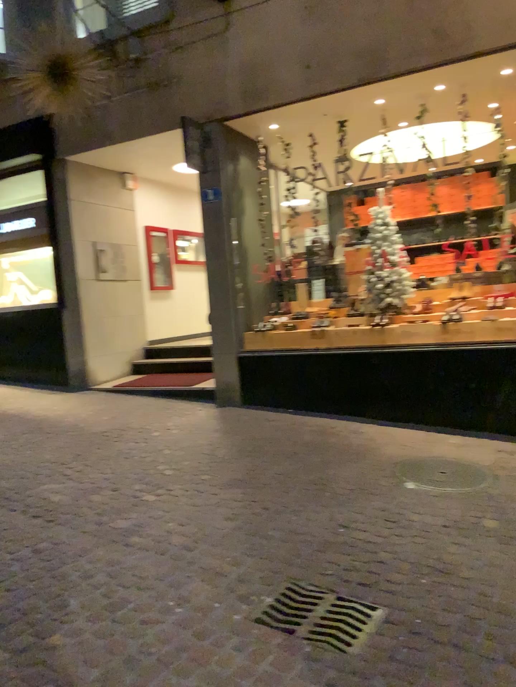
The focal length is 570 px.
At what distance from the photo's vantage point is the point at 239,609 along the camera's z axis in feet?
8.23

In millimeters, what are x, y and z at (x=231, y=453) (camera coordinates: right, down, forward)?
(-210, 964, 4664)

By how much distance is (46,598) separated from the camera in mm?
2557

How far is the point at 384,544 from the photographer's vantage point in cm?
306

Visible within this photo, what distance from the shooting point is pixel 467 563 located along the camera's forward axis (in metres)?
2.86

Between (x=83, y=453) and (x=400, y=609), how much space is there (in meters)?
2.96

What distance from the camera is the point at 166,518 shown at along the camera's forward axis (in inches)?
135

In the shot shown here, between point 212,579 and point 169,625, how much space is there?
15.8 inches

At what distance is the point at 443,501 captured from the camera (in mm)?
3621

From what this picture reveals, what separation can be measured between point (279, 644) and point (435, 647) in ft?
2.02

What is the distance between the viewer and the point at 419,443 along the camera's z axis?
16.2 ft

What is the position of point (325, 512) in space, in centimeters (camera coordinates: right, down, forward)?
(42, 108, 349)

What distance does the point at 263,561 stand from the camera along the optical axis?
9.58ft

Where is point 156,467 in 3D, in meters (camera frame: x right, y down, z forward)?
(-0.77, 0.99, 4.32)

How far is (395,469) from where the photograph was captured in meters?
4.23
